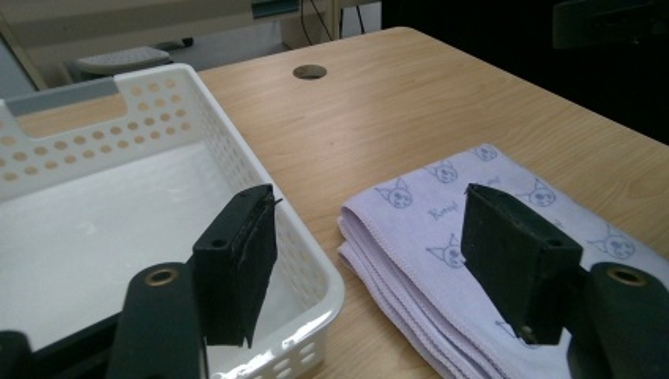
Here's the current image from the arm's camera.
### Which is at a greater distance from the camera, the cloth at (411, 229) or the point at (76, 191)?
The point at (76, 191) is the more distant one.

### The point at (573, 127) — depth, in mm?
Roughly 392 millimeters.

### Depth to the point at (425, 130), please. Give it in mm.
386 millimeters.

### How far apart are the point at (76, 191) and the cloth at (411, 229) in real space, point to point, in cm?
That's roughly 29.9 centimeters.

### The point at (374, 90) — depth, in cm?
45.2 centimeters or so.

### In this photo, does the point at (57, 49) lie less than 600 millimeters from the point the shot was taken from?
No.

